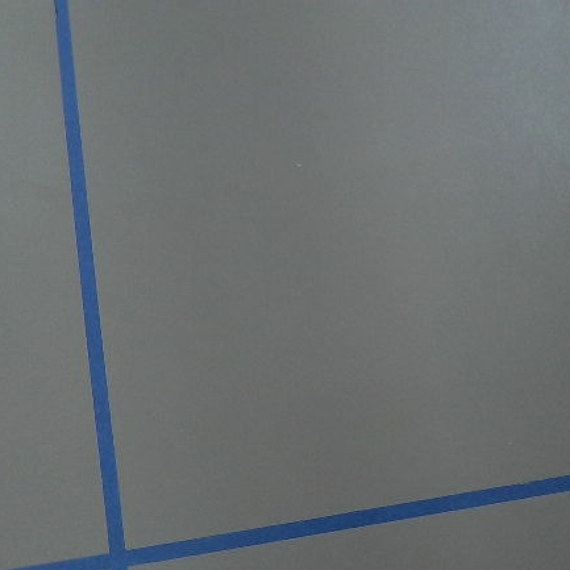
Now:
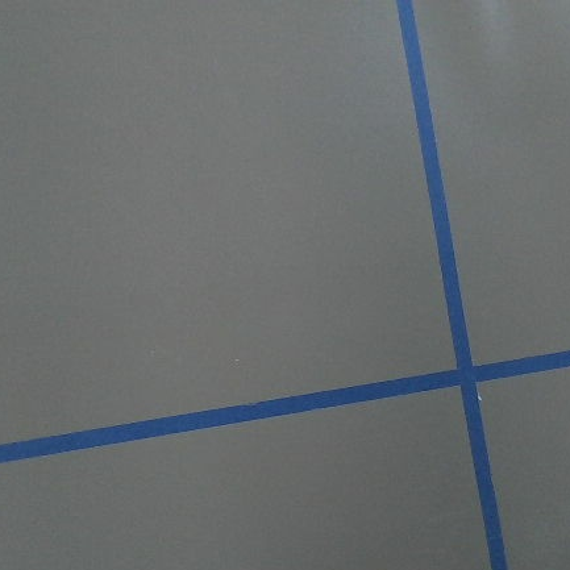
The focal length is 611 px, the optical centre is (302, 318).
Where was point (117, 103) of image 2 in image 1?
[398, 224]
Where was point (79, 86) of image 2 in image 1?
[367, 212]
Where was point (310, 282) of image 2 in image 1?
[569, 373]
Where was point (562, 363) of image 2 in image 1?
out of view
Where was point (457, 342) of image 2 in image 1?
out of view
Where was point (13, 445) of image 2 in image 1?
[326, 519]
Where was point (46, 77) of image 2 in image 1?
[340, 205]
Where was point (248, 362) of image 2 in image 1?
[520, 446]
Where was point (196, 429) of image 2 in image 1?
[479, 506]
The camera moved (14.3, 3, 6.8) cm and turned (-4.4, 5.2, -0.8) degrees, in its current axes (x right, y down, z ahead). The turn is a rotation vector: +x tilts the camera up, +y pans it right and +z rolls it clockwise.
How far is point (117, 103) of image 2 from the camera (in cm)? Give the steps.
Match in image 1: (398, 224)
Lens distortion: small
Corrected for the turn = (398, 224) rotated by (4.4, -5.2, 0.8) degrees = (344, 177)
Disparity in x = 344 - 117 = 227 px
Pixels from centre = 344 - 302 = 42 px
Depth = (focal length * move right - pixels from centre * move ahead) / disparity = (611 * 14.3 - 42 * 6.8) / 227 = (8737.3 - 285.6) / 227 = 8451.7 / 227 = 37.2 cm
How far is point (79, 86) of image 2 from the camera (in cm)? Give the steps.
Match in image 1: (367, 212)
Lens distortion: small
Corrected for the turn = (367, 212) rotated by (4.4, -5.2, 0.8) degrees = (314, 164)
Disparity in x = 314 - 79 = 235 px
Pixels from centre = 314 - 302 = 12 px
Depth = (focal length * move right - pixels from centre * move ahead) / disparity = (611 * 14.3 - 12 * 6.8) / 235 = (8737.3 - 81.6) / 235 = 8655.7 / 235 = 36.8 cm
